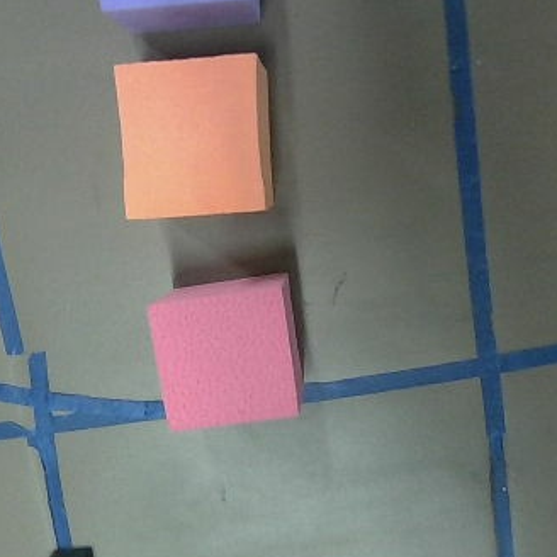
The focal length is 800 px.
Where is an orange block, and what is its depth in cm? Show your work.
Location: (194, 114)
Opposite edges: (189, 59), (201, 213)
Apparent size = √((201 − 189)² + (213 − 59)²) = 154 px
Physical size ≈ 6.0 cm
Depth = focal length × physical size ÷ apparent size = 800 × 6.0 ÷ 154 = 31.2 cm
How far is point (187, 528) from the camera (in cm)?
43.3
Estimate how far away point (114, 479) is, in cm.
42.8
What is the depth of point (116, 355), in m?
0.410
